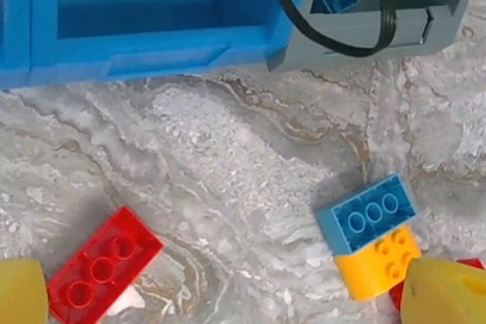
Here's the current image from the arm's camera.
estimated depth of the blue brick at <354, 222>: 36.3 cm
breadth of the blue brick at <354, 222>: 3.2 cm
